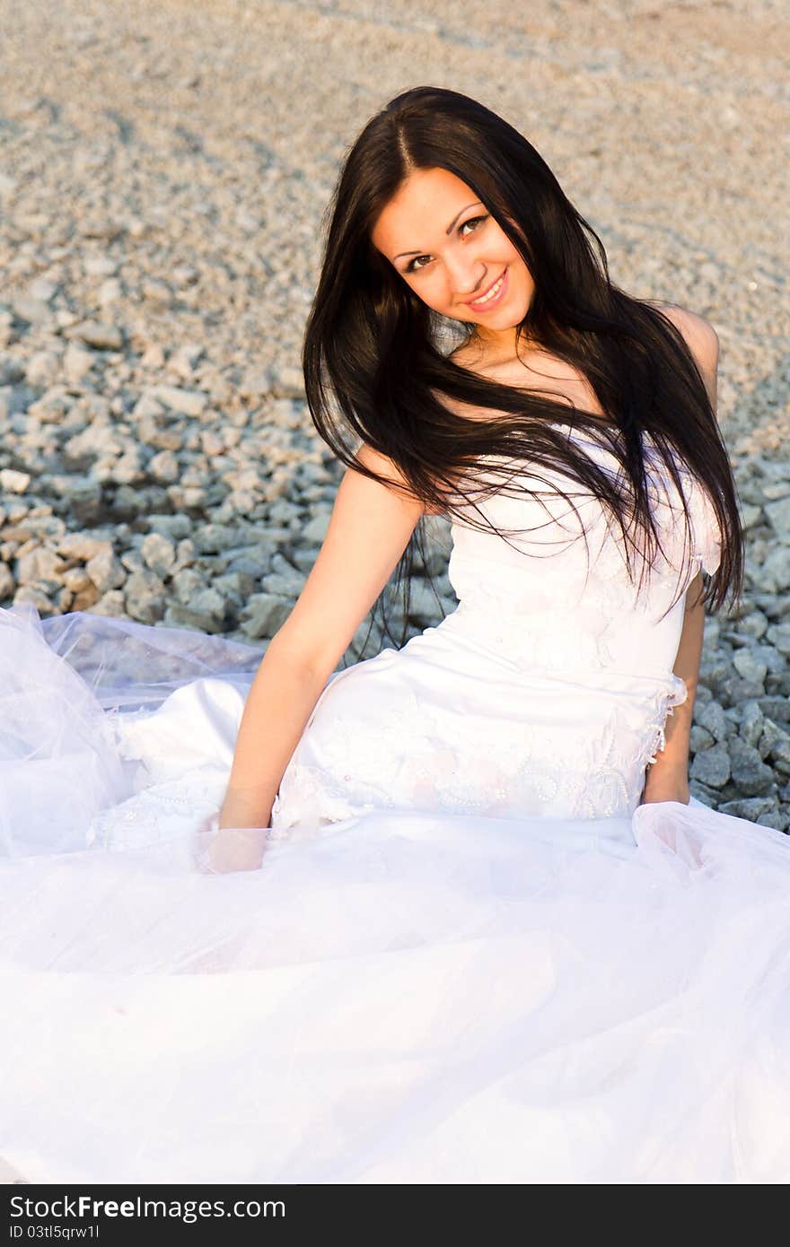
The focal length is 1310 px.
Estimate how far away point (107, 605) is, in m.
3.76
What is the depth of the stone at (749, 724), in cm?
343.0
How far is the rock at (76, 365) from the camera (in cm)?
491.8
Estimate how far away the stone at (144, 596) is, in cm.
380.1
